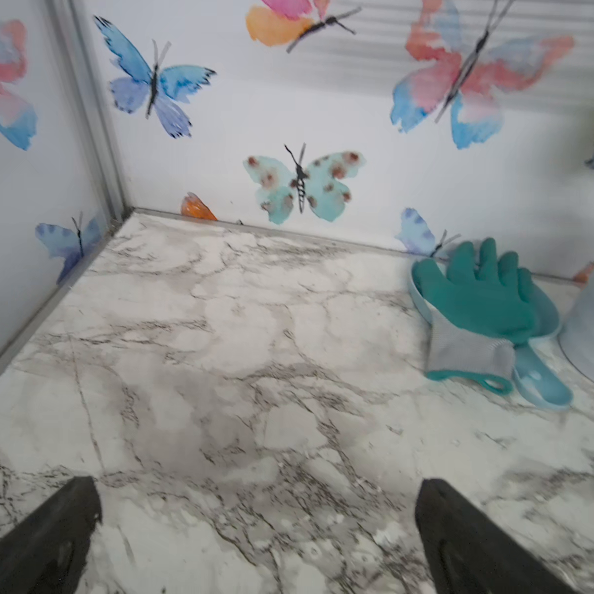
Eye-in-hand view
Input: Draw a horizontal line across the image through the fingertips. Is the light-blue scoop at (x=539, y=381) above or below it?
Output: above
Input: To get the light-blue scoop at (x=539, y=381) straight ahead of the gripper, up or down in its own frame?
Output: down
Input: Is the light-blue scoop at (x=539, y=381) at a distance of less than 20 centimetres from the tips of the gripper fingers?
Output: no
